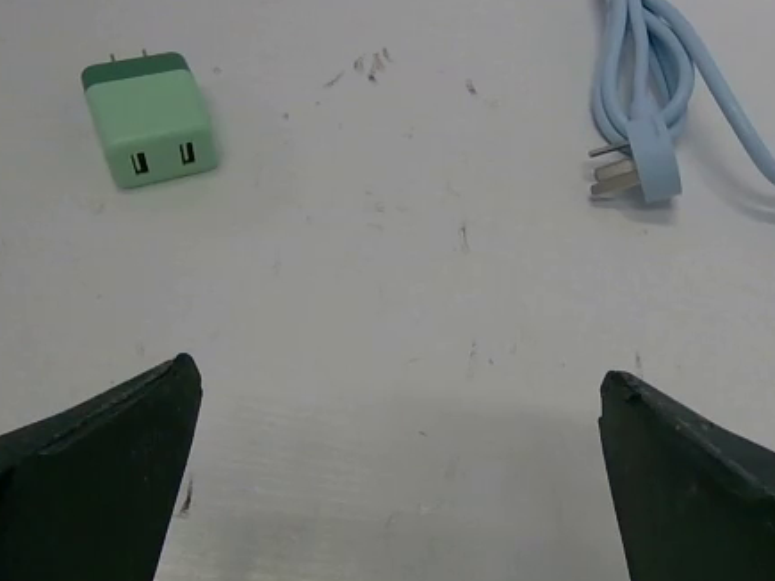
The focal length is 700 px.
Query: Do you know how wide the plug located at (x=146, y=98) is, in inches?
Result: Somewhere near 1.6in.
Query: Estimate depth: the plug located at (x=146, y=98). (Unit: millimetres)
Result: That's 268mm.
